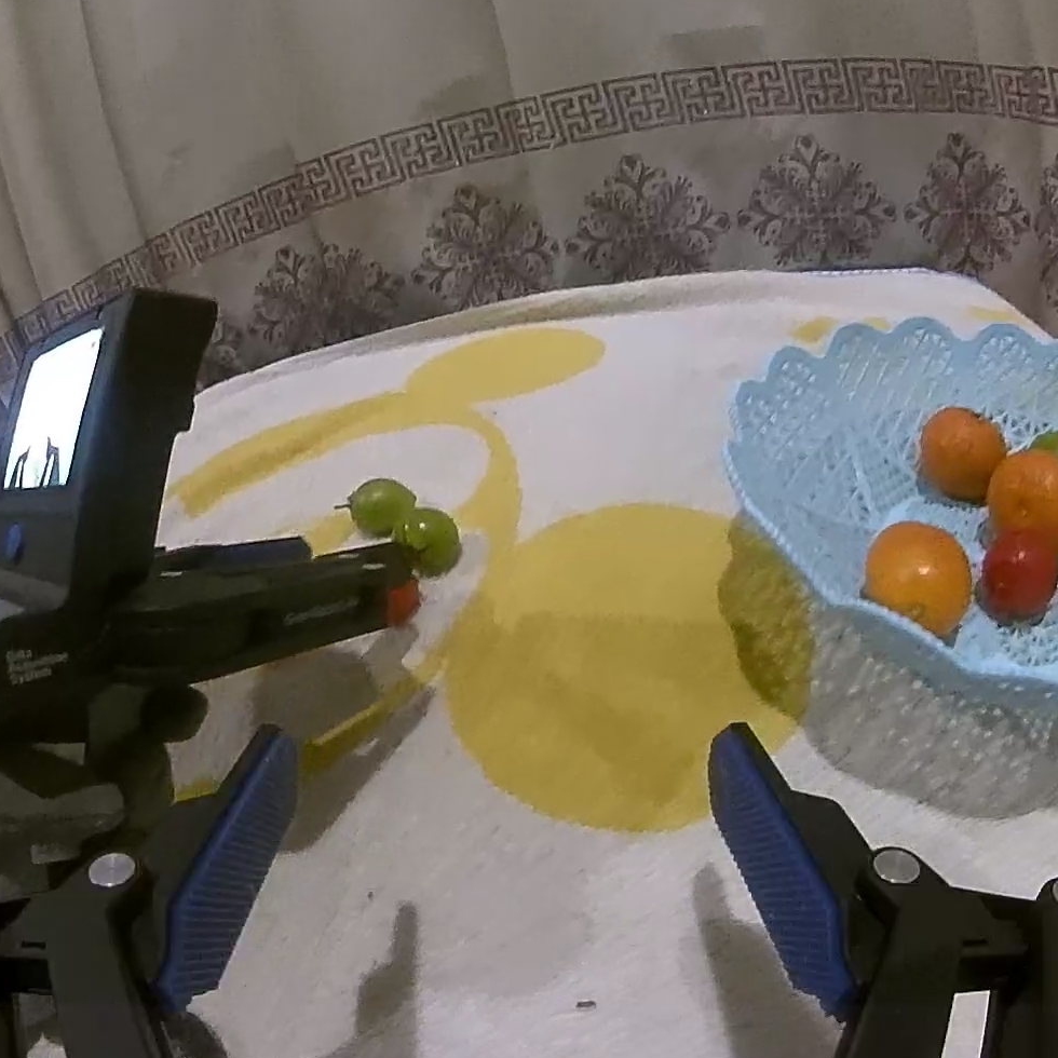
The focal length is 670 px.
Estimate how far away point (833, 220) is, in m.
0.48
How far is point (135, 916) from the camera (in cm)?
6.7
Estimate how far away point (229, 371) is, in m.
0.69
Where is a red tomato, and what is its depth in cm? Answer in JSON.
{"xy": [1018, 573], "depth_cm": 16.1}
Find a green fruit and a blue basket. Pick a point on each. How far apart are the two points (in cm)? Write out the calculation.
Green fruit: at (430, 530), depth ≈ 28.9 cm
Blue basket: at (819, 457), depth ≈ 23.4 cm
Difference in the image plane ≈ 15.7 cm
Depth difference = 28.9 - 23.4 = 5.5 cm
Distance = √(difference in the image plane² + depth difference²) = √(15.7² + 5.5²) = 16.6 cm
